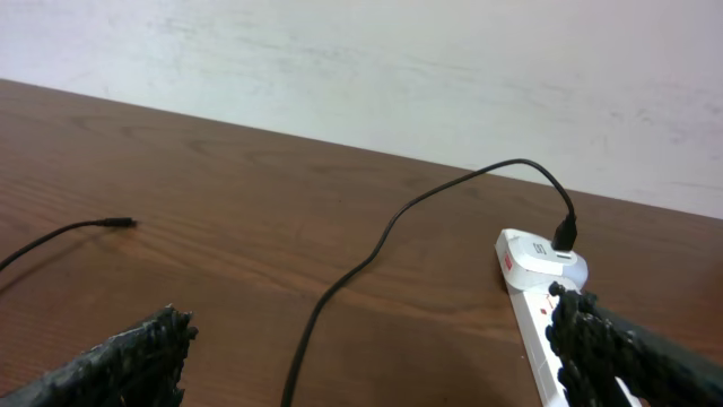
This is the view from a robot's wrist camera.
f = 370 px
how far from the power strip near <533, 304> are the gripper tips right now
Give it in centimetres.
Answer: 27.5
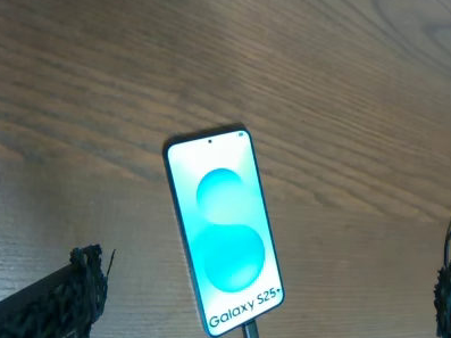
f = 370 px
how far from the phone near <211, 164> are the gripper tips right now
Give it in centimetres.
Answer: 20.5
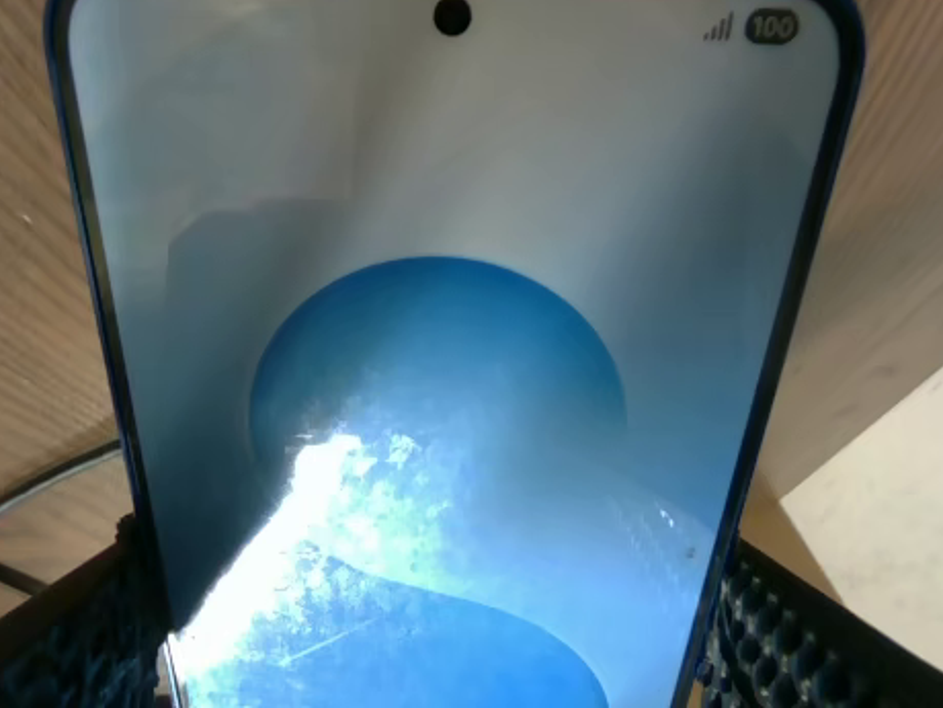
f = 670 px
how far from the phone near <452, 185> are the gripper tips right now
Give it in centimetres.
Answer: 5.6
